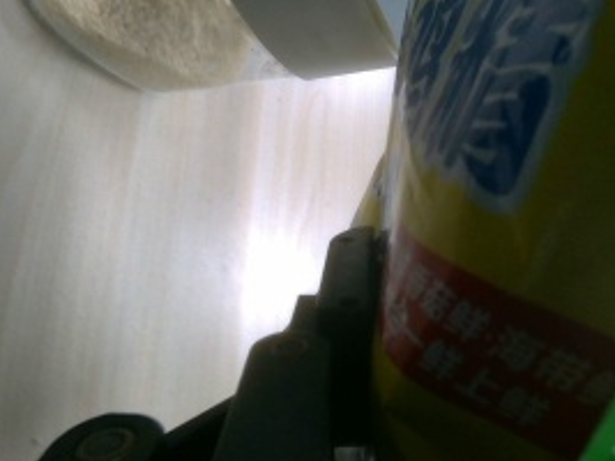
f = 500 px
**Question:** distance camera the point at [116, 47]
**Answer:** around 169 millimetres

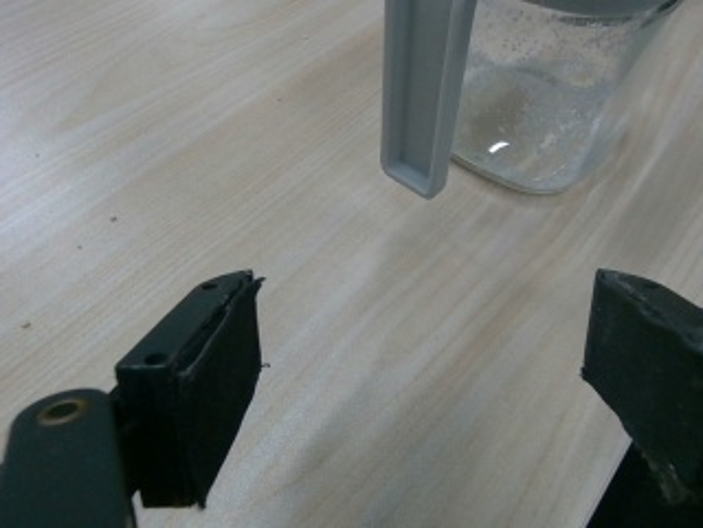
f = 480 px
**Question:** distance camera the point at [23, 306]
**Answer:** around 166 millimetres

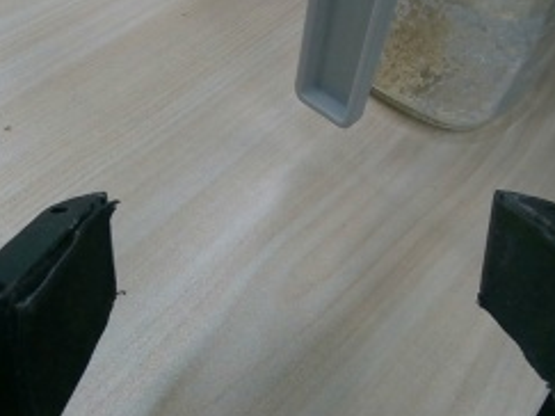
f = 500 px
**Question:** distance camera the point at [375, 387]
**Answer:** around 132 millimetres

